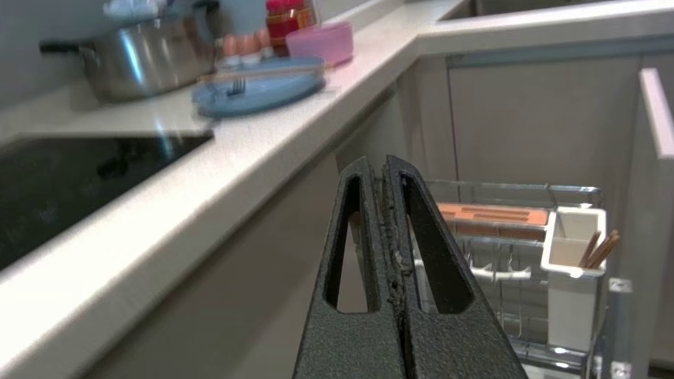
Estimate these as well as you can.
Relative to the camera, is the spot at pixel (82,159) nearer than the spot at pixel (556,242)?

Yes

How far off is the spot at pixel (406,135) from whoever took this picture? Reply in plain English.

0.900 m from the camera.

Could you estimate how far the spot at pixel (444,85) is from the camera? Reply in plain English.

Its depth is about 0.890 m.

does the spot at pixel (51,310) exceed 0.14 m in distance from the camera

Yes

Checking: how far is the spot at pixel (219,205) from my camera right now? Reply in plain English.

Close to 0.438 m.

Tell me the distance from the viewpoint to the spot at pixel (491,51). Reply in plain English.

0.823 m or so.

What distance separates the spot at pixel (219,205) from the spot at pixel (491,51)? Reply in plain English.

Roughly 0.601 m.

